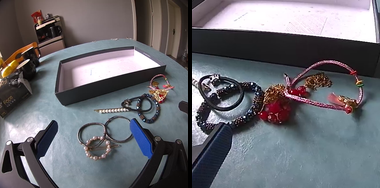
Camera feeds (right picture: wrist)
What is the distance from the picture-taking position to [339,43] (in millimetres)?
175

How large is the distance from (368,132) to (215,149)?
11.8 centimetres

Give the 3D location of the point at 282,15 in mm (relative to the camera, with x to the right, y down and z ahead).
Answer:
(-6, -120, 293)

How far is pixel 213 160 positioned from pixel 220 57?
173 mm

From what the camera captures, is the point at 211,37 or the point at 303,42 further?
the point at 211,37

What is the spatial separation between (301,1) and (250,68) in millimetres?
177

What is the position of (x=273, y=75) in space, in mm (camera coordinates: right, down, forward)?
(-13, -20, 211)

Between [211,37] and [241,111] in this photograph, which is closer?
[241,111]

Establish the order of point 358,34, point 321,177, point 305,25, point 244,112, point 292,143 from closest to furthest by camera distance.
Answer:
point 321,177
point 292,143
point 244,112
point 358,34
point 305,25

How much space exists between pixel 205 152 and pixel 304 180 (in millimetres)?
78

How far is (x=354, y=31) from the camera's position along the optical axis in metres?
0.25

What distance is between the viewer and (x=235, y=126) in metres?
0.17

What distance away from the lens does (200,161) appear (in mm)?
80

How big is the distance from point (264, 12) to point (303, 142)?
233mm

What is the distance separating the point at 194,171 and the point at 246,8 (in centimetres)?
31.4

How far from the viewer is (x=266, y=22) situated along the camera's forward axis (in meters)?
0.28

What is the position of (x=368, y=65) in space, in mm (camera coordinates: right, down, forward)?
(80, -27, 184)

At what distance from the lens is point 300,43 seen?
0.619 ft

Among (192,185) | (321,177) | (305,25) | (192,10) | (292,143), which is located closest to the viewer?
(192,185)

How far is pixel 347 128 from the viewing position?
0.522ft

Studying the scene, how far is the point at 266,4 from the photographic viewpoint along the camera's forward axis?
12.94 inches

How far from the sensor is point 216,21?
30.6 cm
